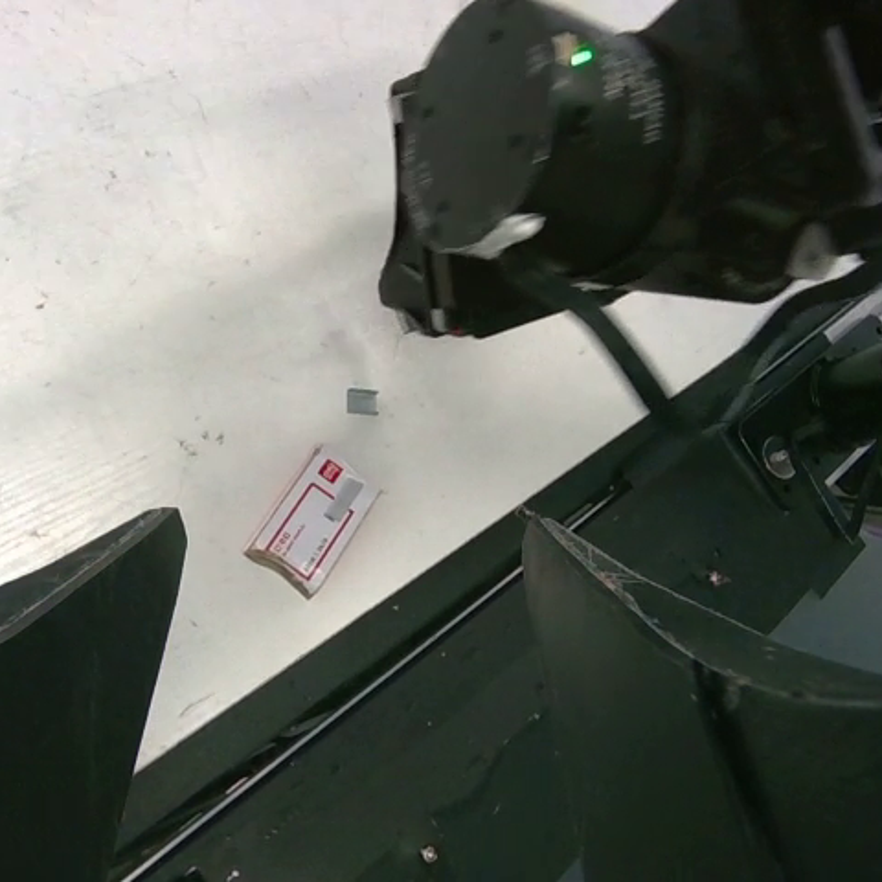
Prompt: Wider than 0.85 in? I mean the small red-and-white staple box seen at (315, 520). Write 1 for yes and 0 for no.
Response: 1

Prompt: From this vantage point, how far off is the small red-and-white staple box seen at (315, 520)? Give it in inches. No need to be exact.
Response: 14

